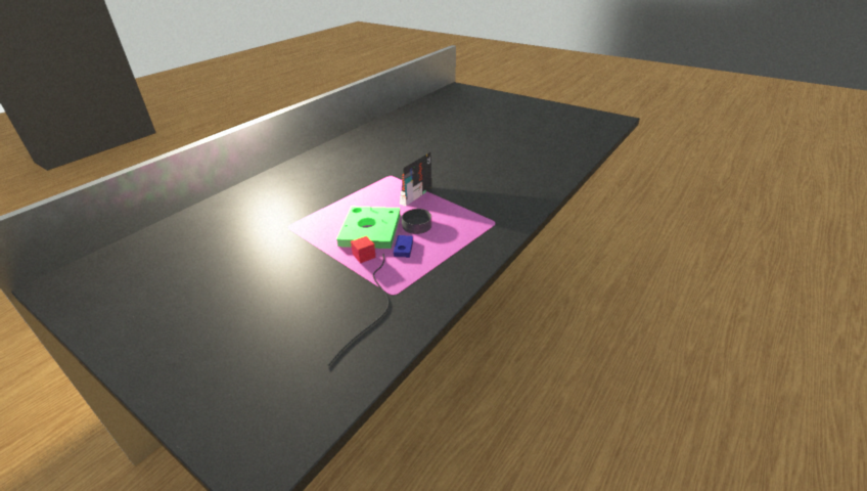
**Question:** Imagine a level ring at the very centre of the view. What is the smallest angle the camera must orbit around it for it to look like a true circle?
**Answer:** 54°

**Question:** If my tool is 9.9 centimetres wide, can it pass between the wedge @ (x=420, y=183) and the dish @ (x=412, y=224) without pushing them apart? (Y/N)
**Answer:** N

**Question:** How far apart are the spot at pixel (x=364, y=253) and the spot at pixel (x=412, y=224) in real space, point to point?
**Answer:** 14.6 centimetres

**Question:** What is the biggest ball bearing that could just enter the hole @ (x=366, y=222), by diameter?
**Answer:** 4.6 centimetres

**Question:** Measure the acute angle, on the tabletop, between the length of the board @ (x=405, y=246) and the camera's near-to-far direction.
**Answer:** 6°

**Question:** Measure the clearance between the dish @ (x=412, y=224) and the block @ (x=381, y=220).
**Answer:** 1.2 centimetres

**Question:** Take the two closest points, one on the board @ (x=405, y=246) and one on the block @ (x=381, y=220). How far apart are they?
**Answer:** 1.0 centimetres

